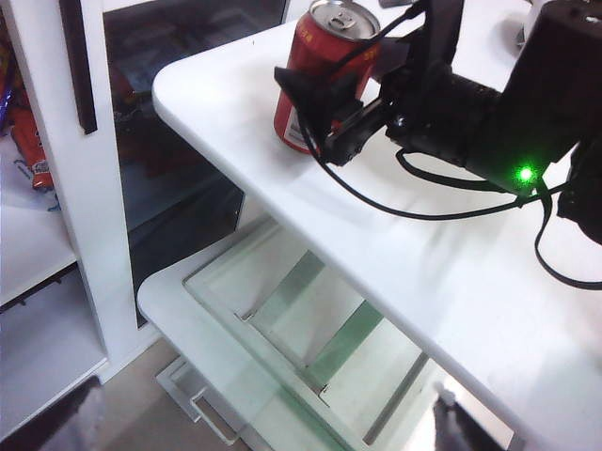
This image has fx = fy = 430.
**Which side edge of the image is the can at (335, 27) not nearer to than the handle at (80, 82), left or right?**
Left

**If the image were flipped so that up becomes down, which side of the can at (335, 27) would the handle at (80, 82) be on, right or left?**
Left

